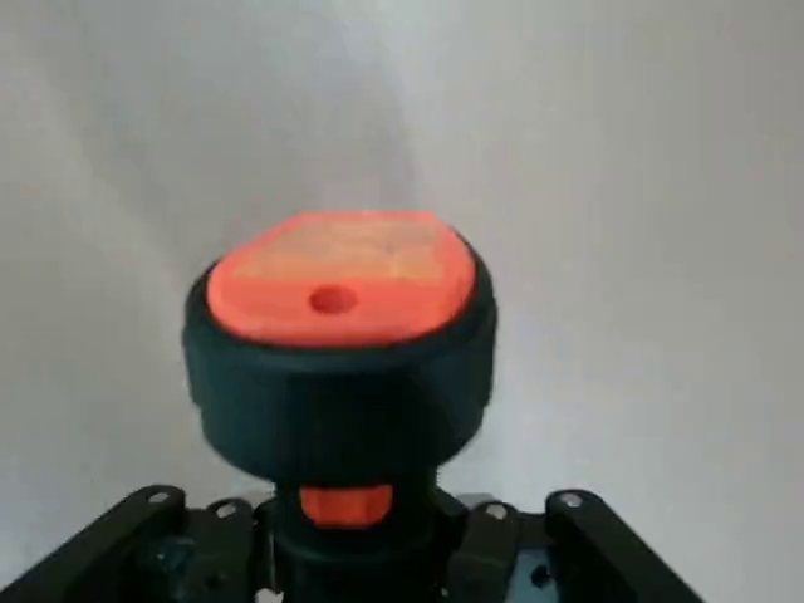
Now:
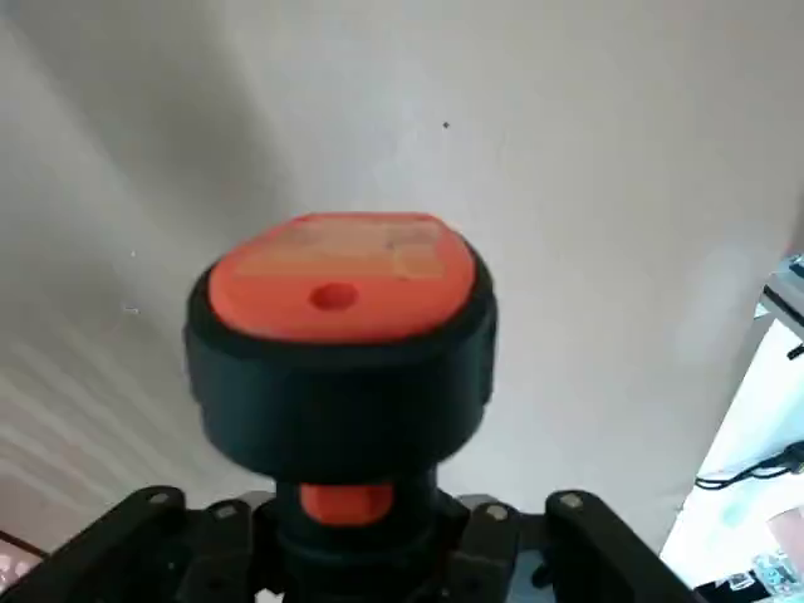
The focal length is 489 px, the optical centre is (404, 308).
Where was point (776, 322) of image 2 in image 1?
out of view
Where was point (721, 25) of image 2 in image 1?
out of view
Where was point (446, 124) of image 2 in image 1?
hidden
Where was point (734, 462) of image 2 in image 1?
out of view
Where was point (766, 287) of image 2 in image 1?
out of view
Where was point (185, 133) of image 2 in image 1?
hidden
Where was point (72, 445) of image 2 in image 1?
out of view
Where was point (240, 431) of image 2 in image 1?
on the gripper
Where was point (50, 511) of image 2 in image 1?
out of view
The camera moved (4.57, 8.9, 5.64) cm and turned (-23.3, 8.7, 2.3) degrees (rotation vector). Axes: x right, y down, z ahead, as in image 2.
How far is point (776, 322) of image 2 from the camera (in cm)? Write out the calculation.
In image 1: out of view, so can't triangulate
Depth by eye ≈ 47.5 cm
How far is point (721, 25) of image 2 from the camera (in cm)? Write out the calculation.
In image 1: out of view, so can't triangulate
Depth by eye ≈ 26.7 cm
